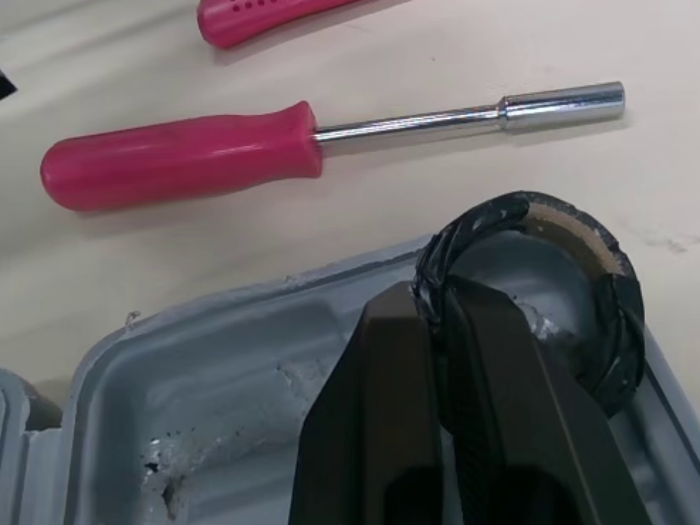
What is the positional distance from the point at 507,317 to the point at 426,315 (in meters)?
0.016

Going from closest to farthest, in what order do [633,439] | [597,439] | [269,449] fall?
1. [597,439]
2. [633,439]
3. [269,449]

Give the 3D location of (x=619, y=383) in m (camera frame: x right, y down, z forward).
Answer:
(0.043, 0.019, 0.087)

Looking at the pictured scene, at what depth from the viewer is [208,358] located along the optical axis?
0.130 metres

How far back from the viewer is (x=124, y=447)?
0.409ft

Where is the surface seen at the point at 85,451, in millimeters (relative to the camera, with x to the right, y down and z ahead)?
(-54, 39, 117)

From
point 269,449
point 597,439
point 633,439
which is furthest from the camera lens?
point 269,449

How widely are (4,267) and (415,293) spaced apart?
166mm

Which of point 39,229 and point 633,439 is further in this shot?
point 39,229

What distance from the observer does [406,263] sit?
11.9cm

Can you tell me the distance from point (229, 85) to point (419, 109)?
0.254 ft

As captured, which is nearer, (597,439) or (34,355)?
(597,439)

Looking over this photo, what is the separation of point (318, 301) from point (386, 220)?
46 millimetres

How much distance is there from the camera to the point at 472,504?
0.067 metres

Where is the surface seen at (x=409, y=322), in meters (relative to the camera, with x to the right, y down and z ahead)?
(0.008, 0.008, 0.077)

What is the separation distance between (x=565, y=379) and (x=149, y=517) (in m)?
0.095

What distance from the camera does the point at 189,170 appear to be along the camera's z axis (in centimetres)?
17.2

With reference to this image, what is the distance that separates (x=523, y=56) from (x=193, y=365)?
14.0cm

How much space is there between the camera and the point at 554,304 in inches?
4.00

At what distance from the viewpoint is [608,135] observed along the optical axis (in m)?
0.156

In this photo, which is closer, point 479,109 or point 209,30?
point 479,109

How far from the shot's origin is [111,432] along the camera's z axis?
123mm

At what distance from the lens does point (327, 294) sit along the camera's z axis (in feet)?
0.402
